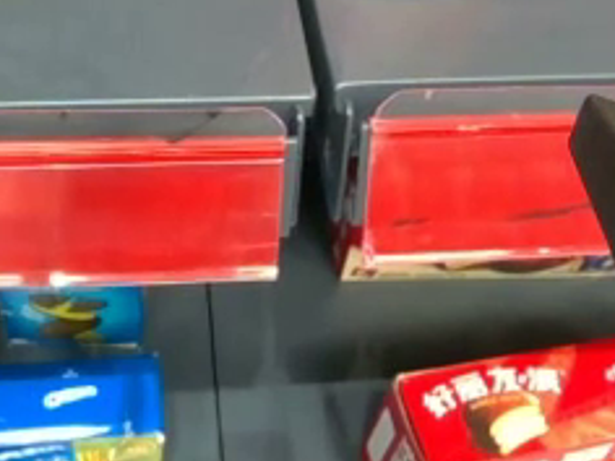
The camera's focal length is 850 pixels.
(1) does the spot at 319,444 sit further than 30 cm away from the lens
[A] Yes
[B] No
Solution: [A]
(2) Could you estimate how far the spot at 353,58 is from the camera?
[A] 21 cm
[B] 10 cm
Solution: [A]
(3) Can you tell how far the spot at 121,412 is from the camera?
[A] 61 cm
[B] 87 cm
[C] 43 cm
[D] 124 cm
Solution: [C]
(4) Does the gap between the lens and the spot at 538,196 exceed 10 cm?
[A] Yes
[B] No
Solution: [A]
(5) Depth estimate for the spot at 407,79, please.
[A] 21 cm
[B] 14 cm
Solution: [A]
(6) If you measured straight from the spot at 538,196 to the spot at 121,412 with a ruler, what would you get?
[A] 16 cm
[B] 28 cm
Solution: [B]
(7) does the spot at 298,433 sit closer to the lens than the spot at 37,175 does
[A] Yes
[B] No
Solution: [B]
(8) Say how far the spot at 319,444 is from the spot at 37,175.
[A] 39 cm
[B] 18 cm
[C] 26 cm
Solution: [A]
